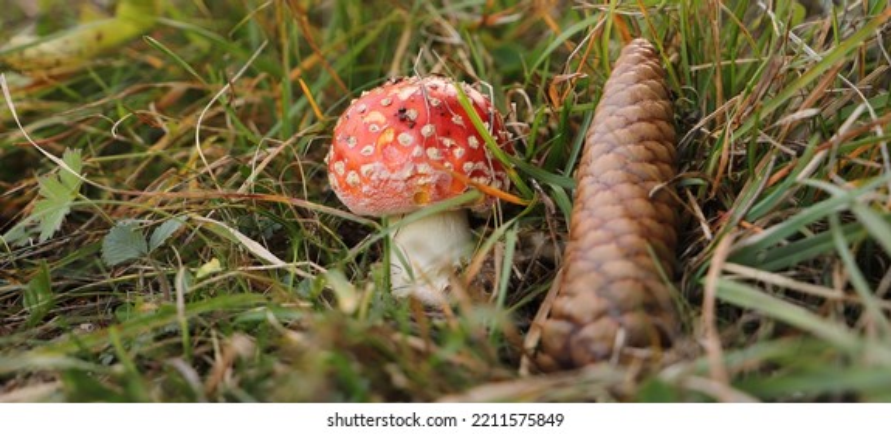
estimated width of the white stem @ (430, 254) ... 2.4 cm
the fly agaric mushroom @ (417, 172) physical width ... 5.4 cm
